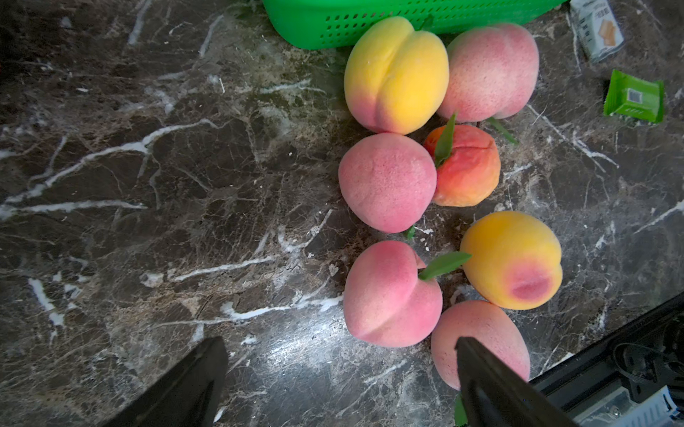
How far does the dark table at (148,221) lie from the point of view of this shot?
Answer: 19.7 cm
How far does the spot at (225,407) lie from the point of view of this shot?
Answer: 20.6 cm
How far does the spot at (162,29) lie from the point of view of this shot?
Answer: 20.3 cm
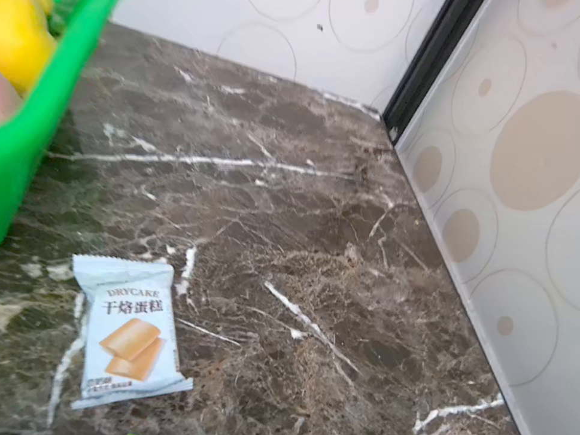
How far does the spot at (556,231) lie from the point of view of this shot?
Answer: 35.1 cm
How far does the spot at (372,416) lie from the point of view of this shot?
Answer: 23.8 cm
How far does the spot at (193,85) lie from the point of view of this shot?
Answer: 42.1 cm
